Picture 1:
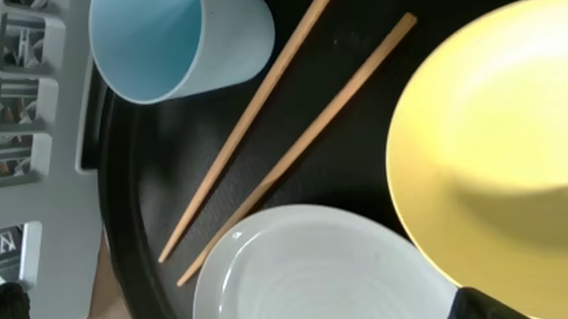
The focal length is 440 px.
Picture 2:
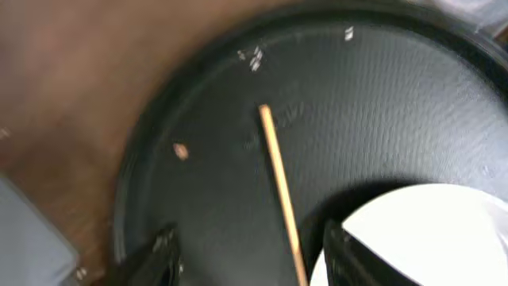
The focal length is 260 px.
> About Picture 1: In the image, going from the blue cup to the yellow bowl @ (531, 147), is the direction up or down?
down
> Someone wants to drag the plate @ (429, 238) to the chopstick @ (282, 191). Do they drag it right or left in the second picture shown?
left
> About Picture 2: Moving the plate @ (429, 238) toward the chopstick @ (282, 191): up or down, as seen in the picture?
up
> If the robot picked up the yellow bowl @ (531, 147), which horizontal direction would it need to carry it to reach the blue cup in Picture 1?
left
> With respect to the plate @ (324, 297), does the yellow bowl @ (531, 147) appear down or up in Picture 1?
up
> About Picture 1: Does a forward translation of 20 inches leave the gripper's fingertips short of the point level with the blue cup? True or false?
false
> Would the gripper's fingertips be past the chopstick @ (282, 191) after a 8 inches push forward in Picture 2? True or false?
true
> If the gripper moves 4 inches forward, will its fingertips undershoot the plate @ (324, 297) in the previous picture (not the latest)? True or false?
true
